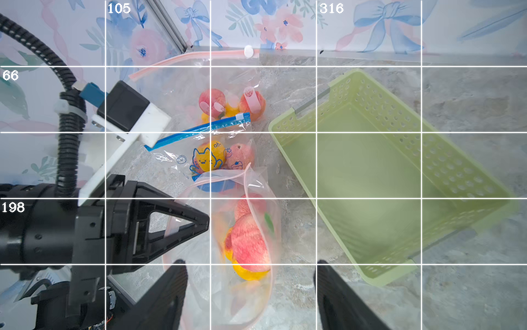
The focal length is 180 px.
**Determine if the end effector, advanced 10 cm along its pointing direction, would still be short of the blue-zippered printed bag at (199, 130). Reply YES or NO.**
YES

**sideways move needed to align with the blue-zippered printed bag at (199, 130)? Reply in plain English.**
Something like 10.3 cm to the left.

